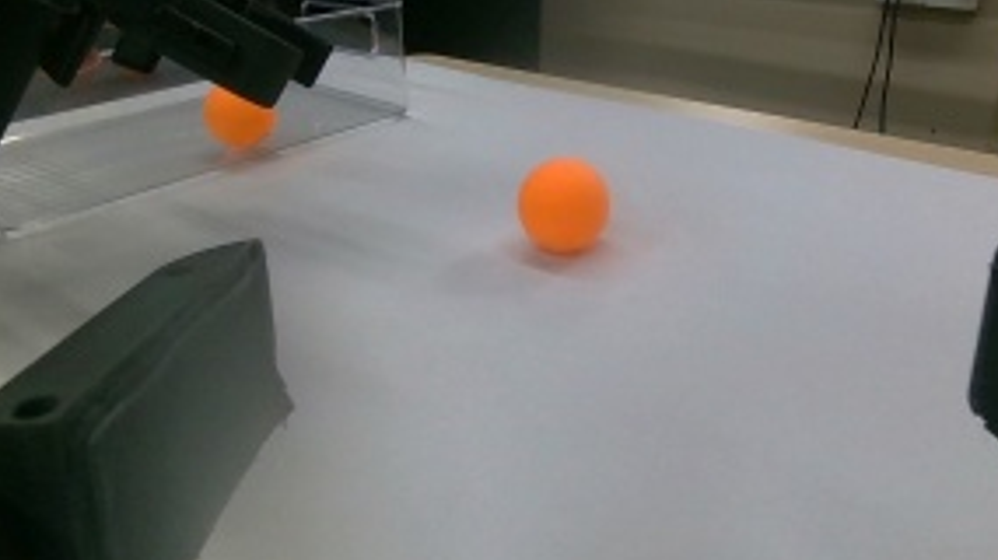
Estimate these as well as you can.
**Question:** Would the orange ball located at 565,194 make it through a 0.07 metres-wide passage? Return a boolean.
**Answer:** True

